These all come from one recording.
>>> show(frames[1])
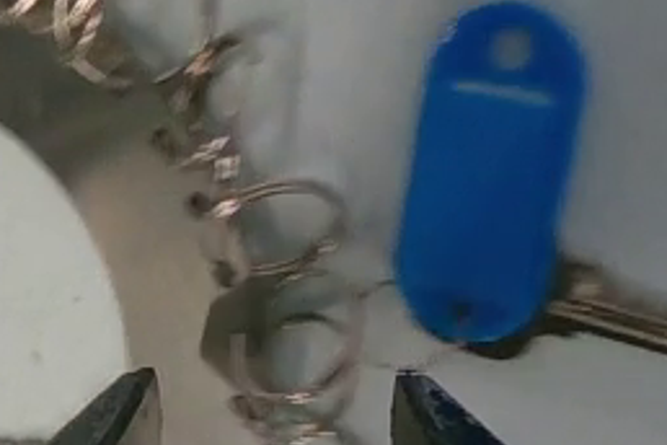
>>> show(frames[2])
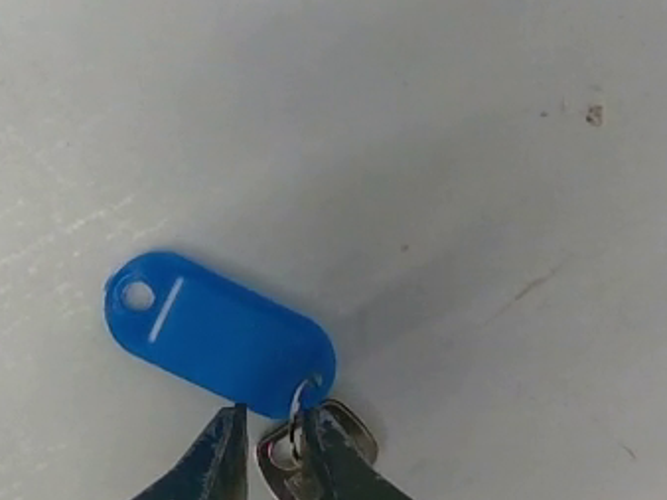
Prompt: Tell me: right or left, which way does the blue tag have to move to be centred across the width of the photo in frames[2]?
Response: Right

